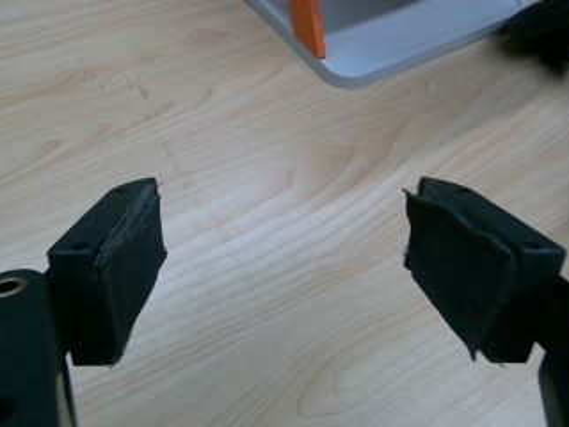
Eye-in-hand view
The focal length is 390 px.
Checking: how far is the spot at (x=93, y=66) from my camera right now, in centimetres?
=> 30.1
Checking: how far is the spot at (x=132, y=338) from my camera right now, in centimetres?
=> 19.6
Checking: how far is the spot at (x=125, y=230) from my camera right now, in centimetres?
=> 8.1
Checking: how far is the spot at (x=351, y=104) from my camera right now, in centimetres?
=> 30.7
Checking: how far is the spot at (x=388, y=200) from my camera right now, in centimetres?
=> 26.1
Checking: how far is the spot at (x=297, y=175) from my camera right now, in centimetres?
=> 26.4
